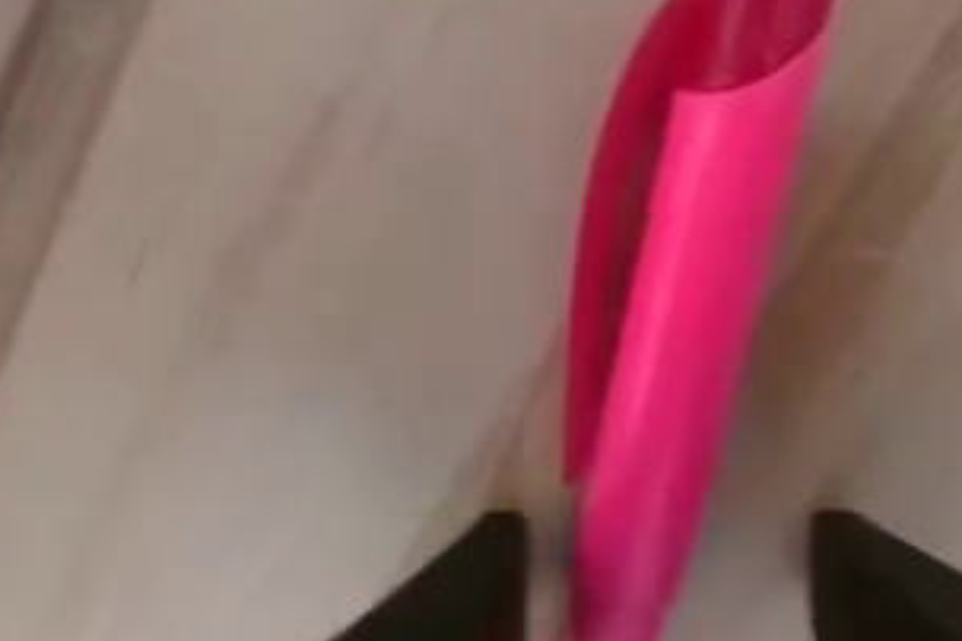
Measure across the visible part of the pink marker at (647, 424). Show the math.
Physical size ≈ 1.6 cm
Edge pixels: (562, 404), (723, 442)
Size in the image = sqrt((723 - 562)^2 + (442 - 404)^2) = 165 px
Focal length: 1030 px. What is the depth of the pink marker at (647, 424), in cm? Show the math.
Distance = focal length * physical size / size in the image = 1030 * 1.6 / 165 = 10.0 cm
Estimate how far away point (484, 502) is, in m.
0.106
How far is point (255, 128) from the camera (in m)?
0.090
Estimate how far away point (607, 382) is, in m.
0.097
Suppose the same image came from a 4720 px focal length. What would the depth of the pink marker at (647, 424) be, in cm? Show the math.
Distance = focal length * physical size / size in the image = 4720 * 1.6 / 165 = 45.8 cm
